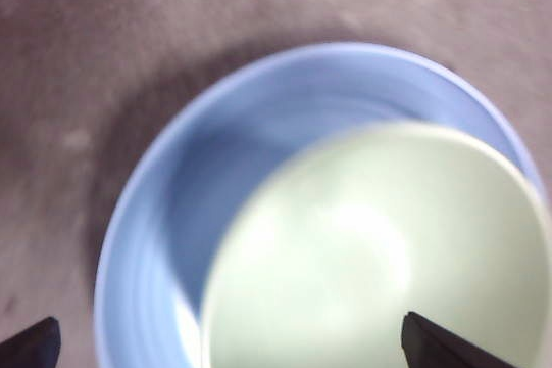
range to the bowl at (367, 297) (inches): 8.3
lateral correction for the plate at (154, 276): left
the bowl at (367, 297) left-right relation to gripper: right
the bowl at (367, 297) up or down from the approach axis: down
